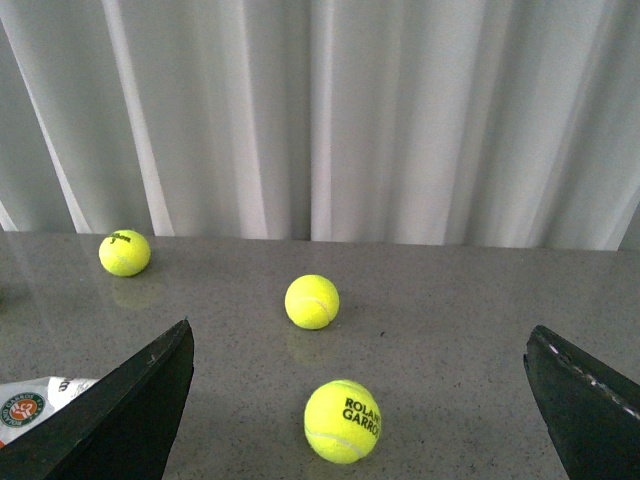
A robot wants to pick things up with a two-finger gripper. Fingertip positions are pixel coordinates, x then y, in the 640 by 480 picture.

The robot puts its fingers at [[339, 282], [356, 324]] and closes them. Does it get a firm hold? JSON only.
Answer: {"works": false, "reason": "misses"}

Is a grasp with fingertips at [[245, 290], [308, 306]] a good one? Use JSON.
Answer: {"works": false, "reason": "finger_hits_object"}

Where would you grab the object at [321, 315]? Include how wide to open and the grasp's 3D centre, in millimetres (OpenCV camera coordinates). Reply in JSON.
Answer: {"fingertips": [[279, 297], [346, 311]], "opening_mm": 89, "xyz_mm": [-10, 74, 497]}

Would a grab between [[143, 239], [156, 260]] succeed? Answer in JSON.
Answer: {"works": false, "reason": "slips"}

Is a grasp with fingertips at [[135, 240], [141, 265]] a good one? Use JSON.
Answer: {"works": true}

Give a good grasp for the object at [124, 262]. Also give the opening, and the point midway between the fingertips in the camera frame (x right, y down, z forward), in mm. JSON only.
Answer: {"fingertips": [[95, 260], [154, 247]], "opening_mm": 83, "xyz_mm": [-291, 13, 592]}

